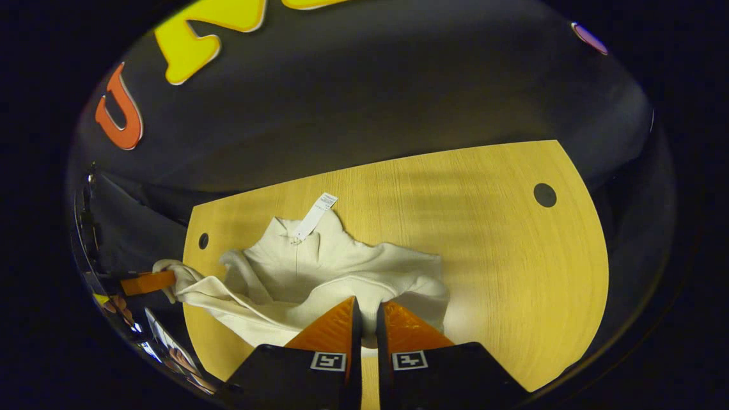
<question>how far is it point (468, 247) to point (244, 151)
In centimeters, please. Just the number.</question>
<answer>48.3</answer>
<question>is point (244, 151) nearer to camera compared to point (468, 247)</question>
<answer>no</answer>
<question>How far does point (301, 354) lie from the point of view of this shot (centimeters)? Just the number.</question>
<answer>6.2</answer>
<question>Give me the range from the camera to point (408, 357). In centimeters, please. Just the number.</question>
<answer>6.1</answer>
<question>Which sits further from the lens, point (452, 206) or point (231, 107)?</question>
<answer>point (452, 206)</answer>
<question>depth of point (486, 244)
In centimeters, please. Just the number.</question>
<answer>30.1</answer>
